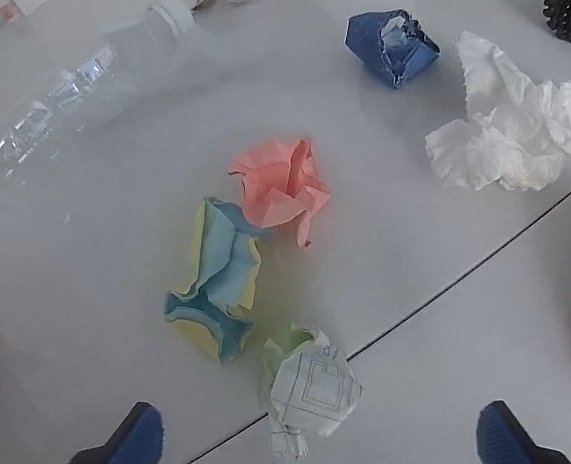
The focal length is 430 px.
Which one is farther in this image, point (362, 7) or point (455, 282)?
point (362, 7)

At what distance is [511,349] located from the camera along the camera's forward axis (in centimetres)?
13.0

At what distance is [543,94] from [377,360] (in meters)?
0.12

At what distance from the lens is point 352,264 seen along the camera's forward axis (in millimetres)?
163

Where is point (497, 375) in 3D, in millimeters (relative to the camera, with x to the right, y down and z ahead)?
(73, 48, 127)

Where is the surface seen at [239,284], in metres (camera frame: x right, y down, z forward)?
(-0.016, 0.018, 0.148)

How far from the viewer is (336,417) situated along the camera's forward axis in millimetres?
109

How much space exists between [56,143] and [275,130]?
170 millimetres

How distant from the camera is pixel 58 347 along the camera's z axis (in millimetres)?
184

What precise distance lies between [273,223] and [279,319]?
37 mm

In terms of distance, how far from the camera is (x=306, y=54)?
237 mm

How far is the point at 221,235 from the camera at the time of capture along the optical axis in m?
0.16

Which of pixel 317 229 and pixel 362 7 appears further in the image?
pixel 362 7

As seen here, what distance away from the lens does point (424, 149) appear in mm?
182

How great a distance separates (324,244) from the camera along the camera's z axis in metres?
0.17

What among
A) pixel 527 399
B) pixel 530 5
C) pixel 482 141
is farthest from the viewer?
pixel 530 5

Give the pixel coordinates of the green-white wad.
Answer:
(313, 391)

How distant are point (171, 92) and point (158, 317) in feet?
0.49
